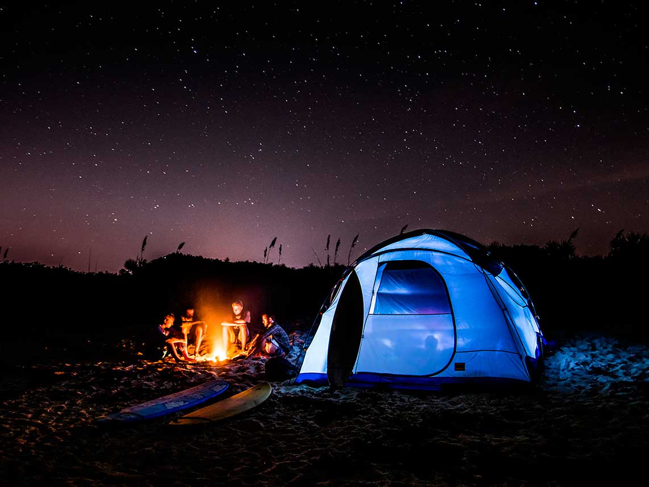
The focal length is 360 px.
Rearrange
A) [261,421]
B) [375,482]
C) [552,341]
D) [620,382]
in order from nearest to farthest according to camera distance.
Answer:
1. [375,482]
2. [261,421]
3. [620,382]
4. [552,341]

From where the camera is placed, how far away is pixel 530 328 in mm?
6361

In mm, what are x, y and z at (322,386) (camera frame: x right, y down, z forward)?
(-29, 2429, 6134)

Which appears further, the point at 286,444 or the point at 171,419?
the point at 171,419

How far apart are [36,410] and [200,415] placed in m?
2.27

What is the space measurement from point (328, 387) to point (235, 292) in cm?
875

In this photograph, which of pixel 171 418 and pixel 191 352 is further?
pixel 191 352

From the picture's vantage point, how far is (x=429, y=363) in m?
6.10

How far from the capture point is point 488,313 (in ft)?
19.8

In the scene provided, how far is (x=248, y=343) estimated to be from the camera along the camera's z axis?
8.83m

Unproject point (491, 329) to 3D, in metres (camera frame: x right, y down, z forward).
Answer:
(2.72, 1.41, 5.91)

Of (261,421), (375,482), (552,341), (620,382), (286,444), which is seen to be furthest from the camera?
(552,341)

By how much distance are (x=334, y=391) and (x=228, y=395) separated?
5.54ft

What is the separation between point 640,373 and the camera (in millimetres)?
5783

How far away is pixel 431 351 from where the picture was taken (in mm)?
6163

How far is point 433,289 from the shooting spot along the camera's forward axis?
6.44 m

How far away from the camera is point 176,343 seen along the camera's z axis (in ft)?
26.4

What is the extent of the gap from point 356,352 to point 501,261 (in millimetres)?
2974

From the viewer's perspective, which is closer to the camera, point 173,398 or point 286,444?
point 286,444

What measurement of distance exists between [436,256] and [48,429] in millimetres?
6000

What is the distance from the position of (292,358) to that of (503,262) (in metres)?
4.94

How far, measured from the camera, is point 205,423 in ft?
14.2

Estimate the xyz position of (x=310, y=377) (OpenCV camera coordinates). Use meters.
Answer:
(-0.24, 2.31, 6.26)
